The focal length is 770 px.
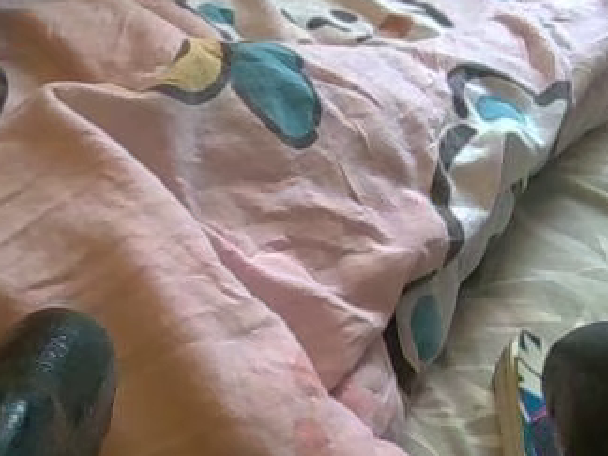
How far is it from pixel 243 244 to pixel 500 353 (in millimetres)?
147

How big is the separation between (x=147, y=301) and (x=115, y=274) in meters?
0.012

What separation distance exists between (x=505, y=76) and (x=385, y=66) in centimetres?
7.9

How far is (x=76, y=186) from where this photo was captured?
220 millimetres

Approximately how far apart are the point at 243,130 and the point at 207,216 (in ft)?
0.132

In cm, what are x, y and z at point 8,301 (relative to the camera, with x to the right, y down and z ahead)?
(-7.9, 1.9, 19.7)

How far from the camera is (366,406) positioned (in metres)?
0.271

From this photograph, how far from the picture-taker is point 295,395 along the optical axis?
19.0cm

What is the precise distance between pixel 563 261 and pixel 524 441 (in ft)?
0.469

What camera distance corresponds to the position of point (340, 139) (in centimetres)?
31.2

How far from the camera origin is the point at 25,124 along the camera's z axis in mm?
238

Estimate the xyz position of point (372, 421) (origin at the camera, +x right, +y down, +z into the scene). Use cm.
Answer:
(2.4, 7.1, 27.0)

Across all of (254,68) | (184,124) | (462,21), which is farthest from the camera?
(462,21)

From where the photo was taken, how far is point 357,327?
0.893 ft

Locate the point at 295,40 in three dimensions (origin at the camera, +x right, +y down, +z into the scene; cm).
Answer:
(-0.7, -12.9, 53.9)

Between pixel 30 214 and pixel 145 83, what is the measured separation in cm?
8.0

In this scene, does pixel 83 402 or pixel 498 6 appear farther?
pixel 498 6

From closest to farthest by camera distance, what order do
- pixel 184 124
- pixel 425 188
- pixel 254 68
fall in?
pixel 184 124, pixel 254 68, pixel 425 188

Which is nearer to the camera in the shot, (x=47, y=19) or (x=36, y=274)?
(x=36, y=274)

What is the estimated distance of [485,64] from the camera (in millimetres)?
416

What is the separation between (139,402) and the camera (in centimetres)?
18.4

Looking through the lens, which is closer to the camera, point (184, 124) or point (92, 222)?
point (92, 222)

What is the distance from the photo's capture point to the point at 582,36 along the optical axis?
1.552ft
